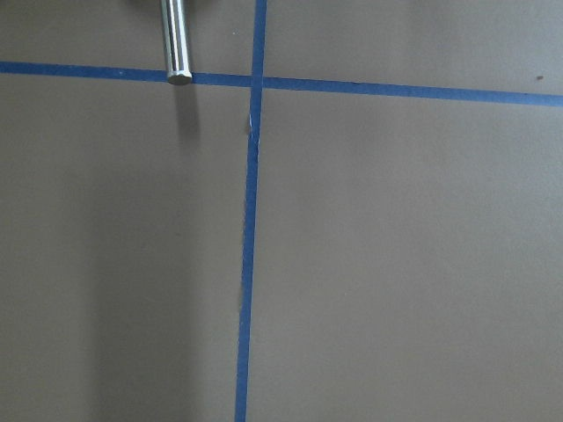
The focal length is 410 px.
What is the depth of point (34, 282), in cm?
35.4
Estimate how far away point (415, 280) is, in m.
0.370
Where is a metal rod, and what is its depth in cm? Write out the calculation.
Location: (174, 28)
Endpoints: (164, 43), (186, 41)
Size in the image = √((186 - 164)² + (43 - 41)²) = 22 px
True size ≈ 1.6 cm
Depth = focal length · true size / size in the image = 410 · 1.6 / 22 = 29.8 cm
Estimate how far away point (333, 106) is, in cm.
36.4
